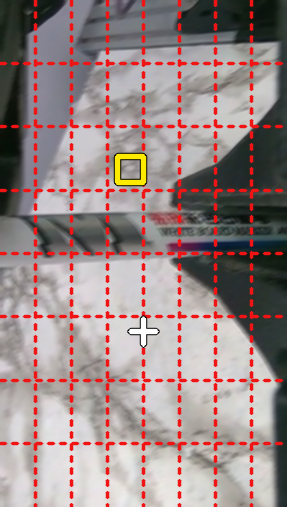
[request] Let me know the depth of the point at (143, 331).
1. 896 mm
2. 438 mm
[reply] 2. 438 mm
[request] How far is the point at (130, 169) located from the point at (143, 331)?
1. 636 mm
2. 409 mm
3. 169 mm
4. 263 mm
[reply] 3. 169 mm
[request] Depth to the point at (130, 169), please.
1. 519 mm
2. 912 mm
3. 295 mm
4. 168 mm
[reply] 1. 519 mm
